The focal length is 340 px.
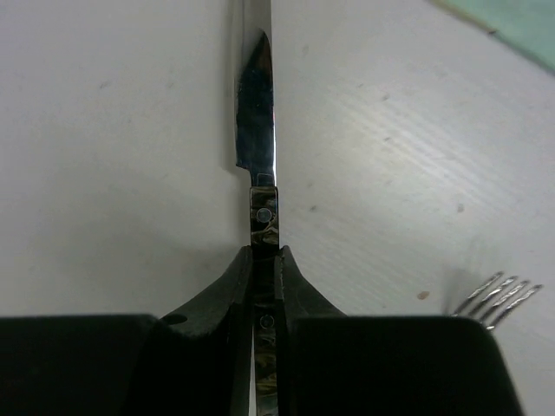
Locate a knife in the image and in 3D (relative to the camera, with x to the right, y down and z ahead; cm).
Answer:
(257, 113), at (-0.9, -4.0, 14.1)

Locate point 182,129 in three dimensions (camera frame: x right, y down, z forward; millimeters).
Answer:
(-44, -37, 157)

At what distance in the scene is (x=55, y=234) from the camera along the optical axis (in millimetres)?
156

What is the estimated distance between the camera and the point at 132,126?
15.5cm

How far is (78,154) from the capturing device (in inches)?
6.09

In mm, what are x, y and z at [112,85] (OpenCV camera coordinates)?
(-75, -57, 153)

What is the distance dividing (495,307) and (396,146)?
0.10m

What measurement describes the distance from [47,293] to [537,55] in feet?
0.85

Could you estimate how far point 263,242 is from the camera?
13.9 cm

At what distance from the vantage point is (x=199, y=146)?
0.16m

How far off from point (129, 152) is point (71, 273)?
0.206ft

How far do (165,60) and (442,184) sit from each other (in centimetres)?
14.3

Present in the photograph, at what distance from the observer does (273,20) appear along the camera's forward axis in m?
0.16

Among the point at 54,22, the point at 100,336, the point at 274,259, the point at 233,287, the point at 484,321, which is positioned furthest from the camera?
the point at 484,321

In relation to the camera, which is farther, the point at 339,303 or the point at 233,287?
the point at 339,303

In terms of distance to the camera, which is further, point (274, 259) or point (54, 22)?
point (54, 22)

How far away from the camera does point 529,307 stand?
175mm

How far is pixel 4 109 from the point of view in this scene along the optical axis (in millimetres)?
151
